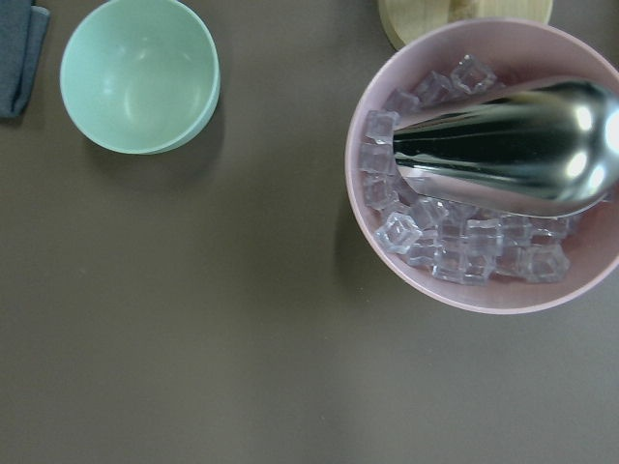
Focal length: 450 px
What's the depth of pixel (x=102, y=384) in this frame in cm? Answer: 41.1
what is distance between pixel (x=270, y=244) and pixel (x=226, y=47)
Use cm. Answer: 19.1
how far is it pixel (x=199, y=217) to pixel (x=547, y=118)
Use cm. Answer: 29.1
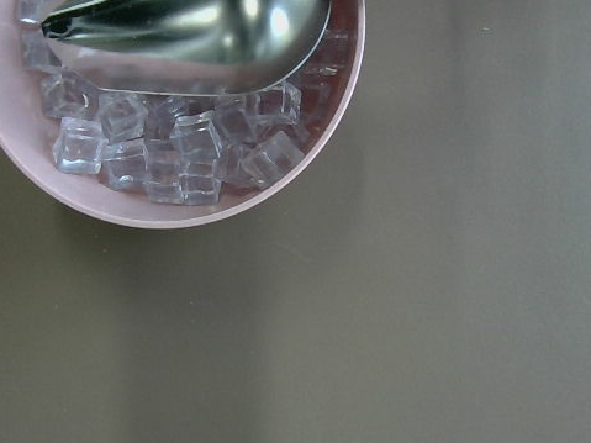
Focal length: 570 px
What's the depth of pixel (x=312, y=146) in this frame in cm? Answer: 29.3
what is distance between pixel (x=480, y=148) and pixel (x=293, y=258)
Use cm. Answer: 14.2
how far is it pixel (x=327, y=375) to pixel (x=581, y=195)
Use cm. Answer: 20.3
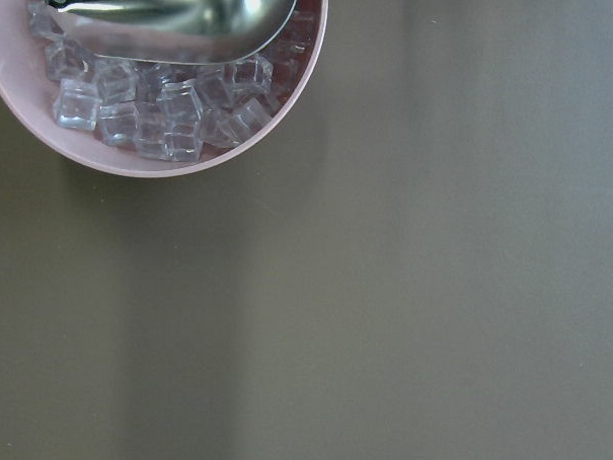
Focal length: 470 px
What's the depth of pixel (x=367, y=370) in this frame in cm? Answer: 36.5
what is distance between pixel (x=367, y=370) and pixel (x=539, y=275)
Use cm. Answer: 15.3
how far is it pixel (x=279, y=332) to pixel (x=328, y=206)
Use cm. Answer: 10.6
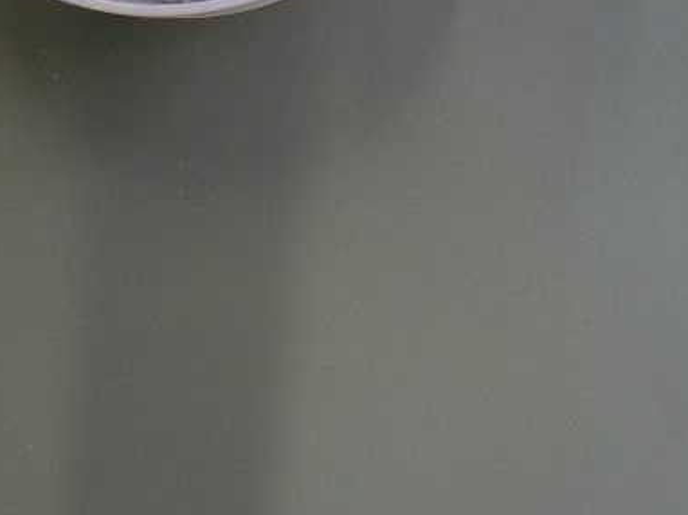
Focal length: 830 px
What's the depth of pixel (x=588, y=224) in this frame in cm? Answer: 36.0
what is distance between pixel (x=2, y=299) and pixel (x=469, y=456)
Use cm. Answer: 22.1
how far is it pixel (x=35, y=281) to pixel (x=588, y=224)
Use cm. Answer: 24.8
